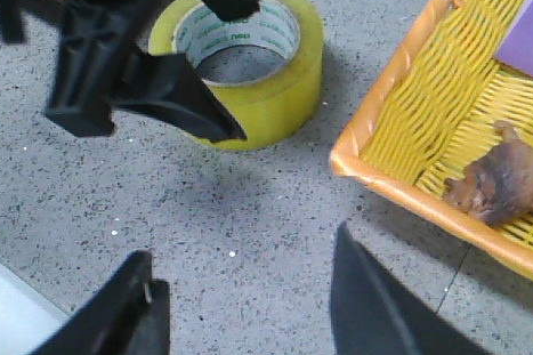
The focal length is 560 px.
how far is the tape off the gripper centerline, left or right? I need it in centimetres. Digits only. Positive means right.
1.6
How far ahead of the fingertips is the yellow basket at x=419, y=127, measured along the gripper's pointing direction? I need it in centimetres. Digits only.
20.2
Looking at this photo, what's the depth of the tape? I need it in centimetres. Digits only.
33.2
